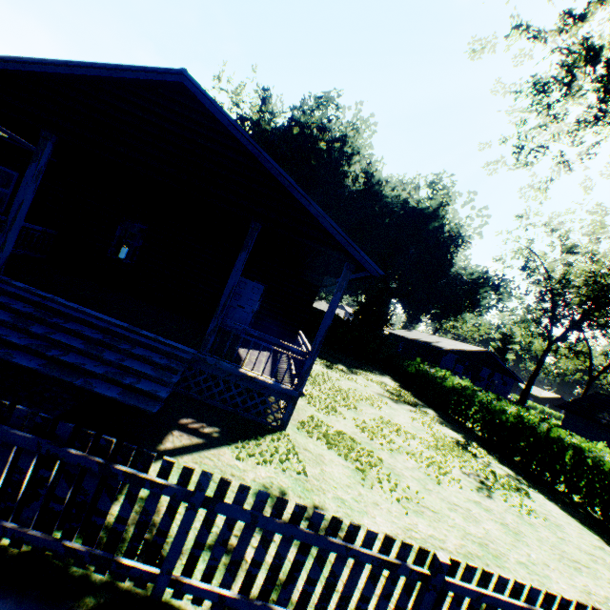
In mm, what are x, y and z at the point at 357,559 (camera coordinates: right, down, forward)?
(519, 2501, 2992)

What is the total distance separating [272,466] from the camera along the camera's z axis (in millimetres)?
5867

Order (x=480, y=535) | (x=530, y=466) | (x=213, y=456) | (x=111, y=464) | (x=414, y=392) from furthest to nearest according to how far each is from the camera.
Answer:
1. (x=414, y=392)
2. (x=530, y=466)
3. (x=480, y=535)
4. (x=213, y=456)
5. (x=111, y=464)

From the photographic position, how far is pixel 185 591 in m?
2.86

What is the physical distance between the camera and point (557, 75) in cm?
1220

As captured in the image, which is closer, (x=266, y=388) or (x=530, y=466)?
(x=266, y=388)

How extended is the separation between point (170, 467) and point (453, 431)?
16497mm

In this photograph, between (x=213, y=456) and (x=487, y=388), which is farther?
(x=487, y=388)

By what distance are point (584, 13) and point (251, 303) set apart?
13.9 m

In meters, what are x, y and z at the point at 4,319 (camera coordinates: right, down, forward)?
(-5.92, 0.29, 6.00)

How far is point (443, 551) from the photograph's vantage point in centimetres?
544

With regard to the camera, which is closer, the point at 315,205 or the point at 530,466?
the point at 315,205

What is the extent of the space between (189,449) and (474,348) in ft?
137

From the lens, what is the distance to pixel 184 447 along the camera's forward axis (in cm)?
534

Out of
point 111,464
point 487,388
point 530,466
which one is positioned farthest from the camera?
point 487,388

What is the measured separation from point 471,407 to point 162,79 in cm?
2053

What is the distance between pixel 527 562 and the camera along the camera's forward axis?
6.21 meters

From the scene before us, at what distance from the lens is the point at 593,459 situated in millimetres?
11383

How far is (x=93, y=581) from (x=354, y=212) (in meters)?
42.7

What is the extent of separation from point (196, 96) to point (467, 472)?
13.1m

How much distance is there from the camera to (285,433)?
7.41 m

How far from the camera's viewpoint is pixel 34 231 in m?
11.5

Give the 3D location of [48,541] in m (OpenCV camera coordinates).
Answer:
(-2.31, 2.13, 2.74)
